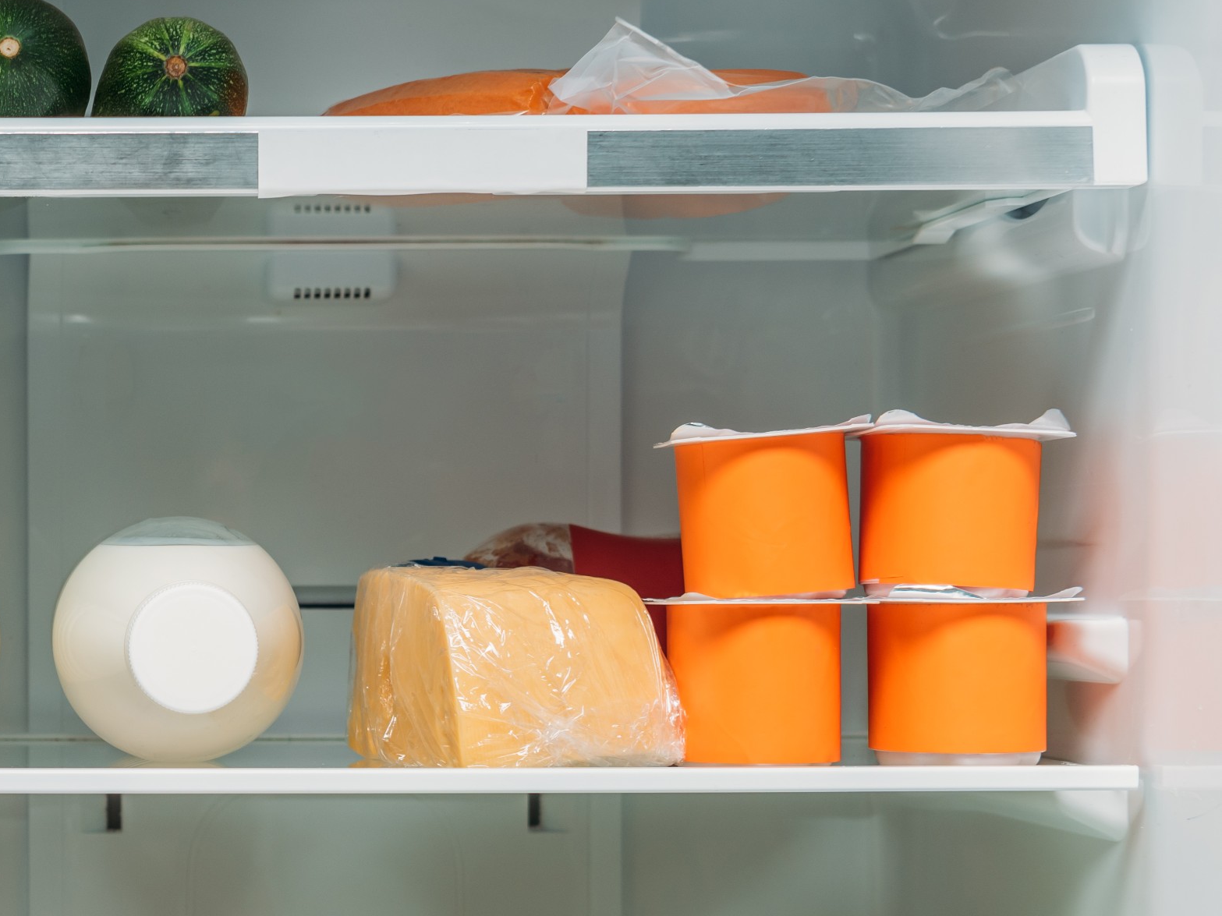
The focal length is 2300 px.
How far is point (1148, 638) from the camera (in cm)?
85.2
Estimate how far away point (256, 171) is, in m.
0.836
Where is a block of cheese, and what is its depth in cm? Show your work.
Location: (507, 670)
Edge pixels: (355, 655), (676, 694)
Size in the image = sqrt((676 - 355)^2 + (694 - 655)^2) = 323 px
Actual size ≈ 12.2 cm
Distance = focal length * actual size / size in the image = 2300 * 12.2 / 323 = 86.9 cm
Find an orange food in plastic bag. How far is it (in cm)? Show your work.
Location: (539, 100)
Edge pixels: (331, 109), (826, 95)
Size in the image = sqrt((826 - 331)^2 + (109 - 95)^2) = 495 px
Actual size ≈ 19.4 cm
Distance = focal length * actual size / size in the image = 2300 * 19.4 / 495 = 90.1 cm
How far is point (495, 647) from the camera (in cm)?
86.4
